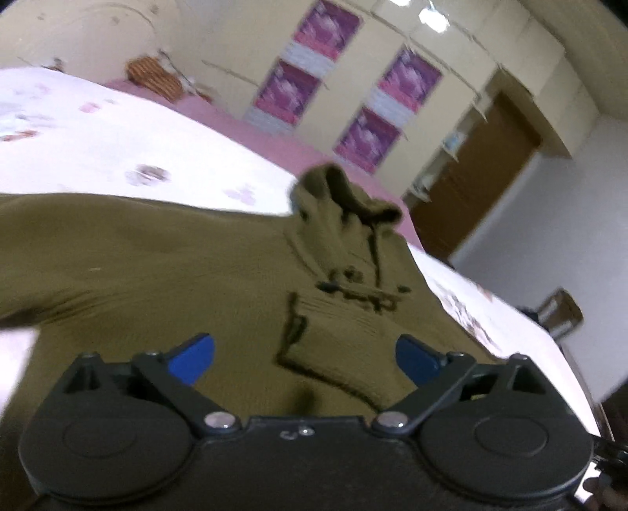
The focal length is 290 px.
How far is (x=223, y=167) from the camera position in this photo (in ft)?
1.198

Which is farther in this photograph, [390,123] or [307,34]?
[390,123]

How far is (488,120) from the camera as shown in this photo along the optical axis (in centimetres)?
205.2

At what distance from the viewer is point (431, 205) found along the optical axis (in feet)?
8.572

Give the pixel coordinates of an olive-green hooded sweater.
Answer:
(165, 267)

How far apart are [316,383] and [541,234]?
270.7 cm

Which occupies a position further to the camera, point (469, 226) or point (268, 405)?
point (469, 226)

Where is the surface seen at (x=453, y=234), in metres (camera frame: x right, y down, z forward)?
(1.498, -0.332, 2.762)

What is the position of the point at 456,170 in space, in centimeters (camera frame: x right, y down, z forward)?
(138.0, -90.1, 238.2)

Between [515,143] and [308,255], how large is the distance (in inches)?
116.65

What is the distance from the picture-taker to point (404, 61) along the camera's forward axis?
5.399 ft

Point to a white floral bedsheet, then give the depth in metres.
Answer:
[97,129], 0.262 metres

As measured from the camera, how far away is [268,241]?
0.914ft

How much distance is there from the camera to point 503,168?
2.283 m

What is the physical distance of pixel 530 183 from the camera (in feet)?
7.143

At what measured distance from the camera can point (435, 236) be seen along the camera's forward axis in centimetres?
279.8

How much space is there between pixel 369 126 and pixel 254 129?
0.924 metres

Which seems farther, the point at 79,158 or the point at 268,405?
the point at 79,158

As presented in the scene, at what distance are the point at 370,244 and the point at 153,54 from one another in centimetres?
156.7
